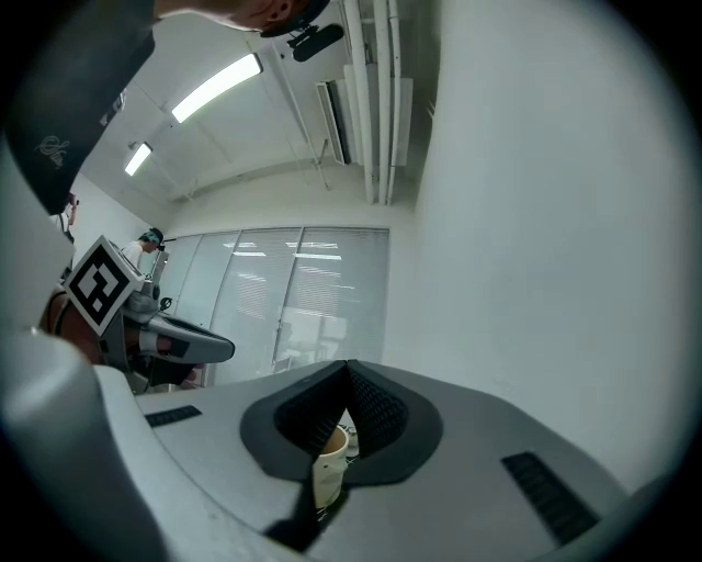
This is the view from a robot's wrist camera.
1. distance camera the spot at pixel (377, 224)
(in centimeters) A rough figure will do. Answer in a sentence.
The spot at pixel (377, 224) lies at roughly 190 centimeters from the camera.
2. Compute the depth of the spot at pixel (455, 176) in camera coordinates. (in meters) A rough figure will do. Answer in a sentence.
From the viewpoint of this photo, the spot at pixel (455, 176) is 0.70 meters away.
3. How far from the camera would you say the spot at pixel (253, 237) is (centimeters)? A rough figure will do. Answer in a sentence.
Along the camera's viewing axis, the spot at pixel (253, 237) is 213 centimeters out.
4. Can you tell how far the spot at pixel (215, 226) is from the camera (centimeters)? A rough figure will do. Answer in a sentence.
In camera coordinates, the spot at pixel (215, 226) has a depth of 235 centimeters.
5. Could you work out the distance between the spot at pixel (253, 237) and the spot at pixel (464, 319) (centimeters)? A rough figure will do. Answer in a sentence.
A string stretched from the spot at pixel (253, 237) to the spot at pixel (464, 319) would measure 252 centimeters.
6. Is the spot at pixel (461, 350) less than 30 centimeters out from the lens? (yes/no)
no
